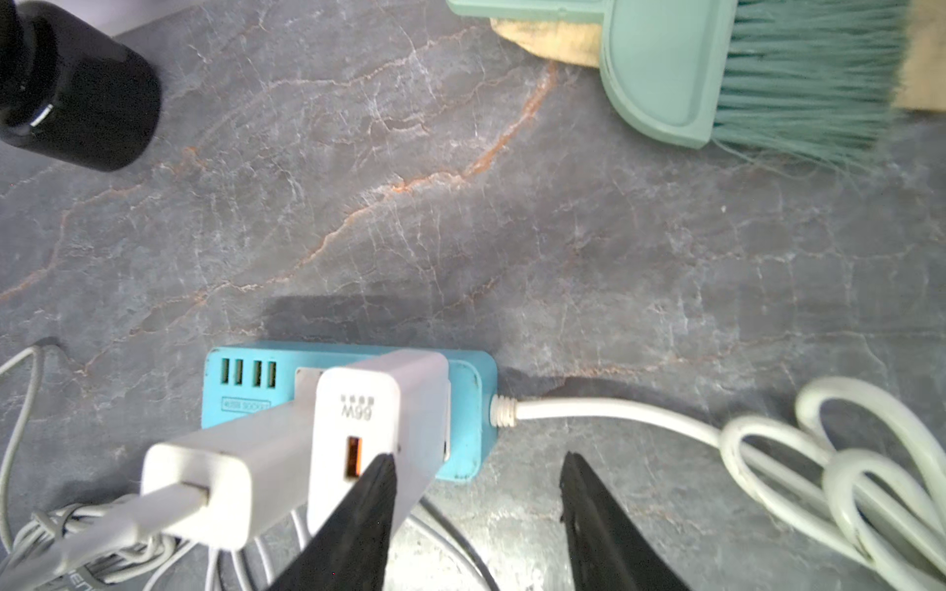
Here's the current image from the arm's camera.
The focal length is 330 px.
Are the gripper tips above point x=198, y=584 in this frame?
Yes.
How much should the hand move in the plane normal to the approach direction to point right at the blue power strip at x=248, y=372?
Left: 4.7 inches / down: 1.0 inches.
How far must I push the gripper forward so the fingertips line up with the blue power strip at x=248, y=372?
2.9 inches.
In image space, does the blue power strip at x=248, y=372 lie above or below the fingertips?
Above.
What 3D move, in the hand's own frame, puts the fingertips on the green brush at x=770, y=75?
Right: 4.7 inches / up: 4.0 inches / forward: 3.8 inches.
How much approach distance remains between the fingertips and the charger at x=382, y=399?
0.4 inches.
